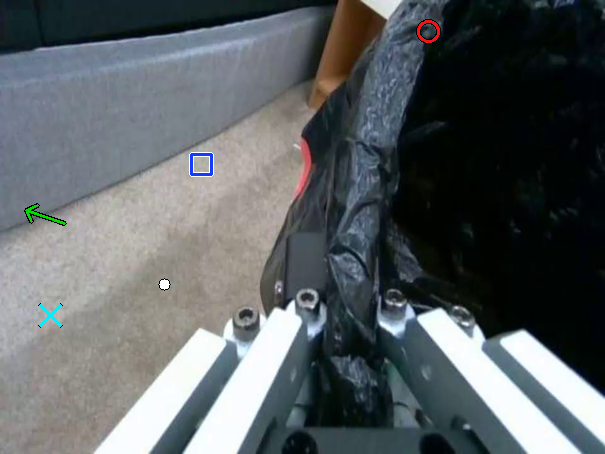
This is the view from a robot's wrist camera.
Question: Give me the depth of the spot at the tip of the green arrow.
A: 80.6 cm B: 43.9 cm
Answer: B

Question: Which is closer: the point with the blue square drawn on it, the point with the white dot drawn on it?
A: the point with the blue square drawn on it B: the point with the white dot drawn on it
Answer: B

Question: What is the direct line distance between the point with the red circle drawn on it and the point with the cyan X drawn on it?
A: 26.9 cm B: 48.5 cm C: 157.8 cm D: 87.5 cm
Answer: B

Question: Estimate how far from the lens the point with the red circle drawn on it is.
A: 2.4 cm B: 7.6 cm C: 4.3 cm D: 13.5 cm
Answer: D

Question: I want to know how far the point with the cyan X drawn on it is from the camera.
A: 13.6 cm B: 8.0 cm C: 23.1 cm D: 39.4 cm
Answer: D

